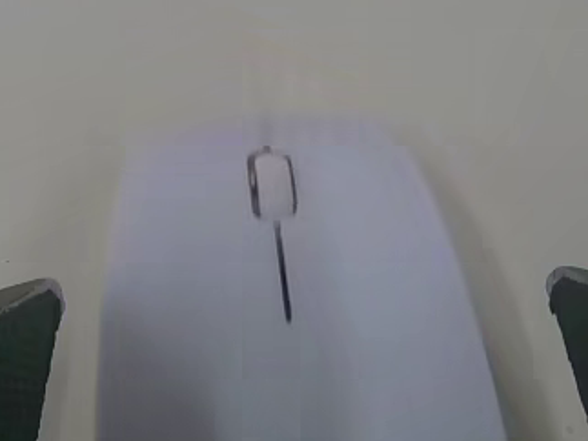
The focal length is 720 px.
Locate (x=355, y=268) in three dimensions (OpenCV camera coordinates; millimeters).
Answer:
(9, 7, 107)

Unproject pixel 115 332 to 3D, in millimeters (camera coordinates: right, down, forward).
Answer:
(-26, 16, 101)

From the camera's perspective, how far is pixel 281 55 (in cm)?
17.5

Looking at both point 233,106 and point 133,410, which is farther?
point 233,106

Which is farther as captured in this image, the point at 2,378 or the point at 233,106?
the point at 233,106

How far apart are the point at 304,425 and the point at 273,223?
33 millimetres

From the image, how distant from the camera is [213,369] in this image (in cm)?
9.4

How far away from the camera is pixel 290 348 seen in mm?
97

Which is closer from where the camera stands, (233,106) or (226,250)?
(226,250)

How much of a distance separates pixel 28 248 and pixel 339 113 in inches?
2.87

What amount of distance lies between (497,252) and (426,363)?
0.156 feet

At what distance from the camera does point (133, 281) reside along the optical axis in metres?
0.106

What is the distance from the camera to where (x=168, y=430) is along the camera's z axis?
0.290 ft

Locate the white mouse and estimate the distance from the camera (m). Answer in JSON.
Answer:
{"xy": [286, 396], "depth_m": 0.093}

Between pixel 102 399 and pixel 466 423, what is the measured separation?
47mm

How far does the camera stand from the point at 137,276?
0.106m

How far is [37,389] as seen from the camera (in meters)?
0.093

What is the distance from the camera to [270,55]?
0.174 metres
